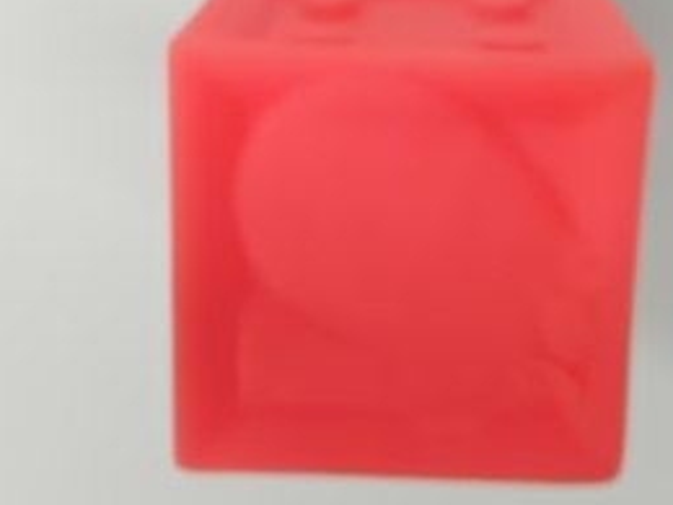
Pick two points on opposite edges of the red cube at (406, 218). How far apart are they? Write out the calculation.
Real size ≈ 5.4 cm
Edges: (174, 211), (637, 226)
Size in pixels = √((637 - 174)² + (226 - 211)²) = 463 px
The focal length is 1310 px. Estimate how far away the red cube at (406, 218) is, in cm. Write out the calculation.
Depth = focal length · real size / size in pixels = 1310 · 5.4 / 463 = 15.3 cm
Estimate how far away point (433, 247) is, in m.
0.152
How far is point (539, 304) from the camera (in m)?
0.154
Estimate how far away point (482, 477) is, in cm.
15.9
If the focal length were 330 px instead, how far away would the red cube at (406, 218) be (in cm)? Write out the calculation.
Depth = focal length · real size / size in pixels = 330 · 5.4 / 463 = 3.8 cm
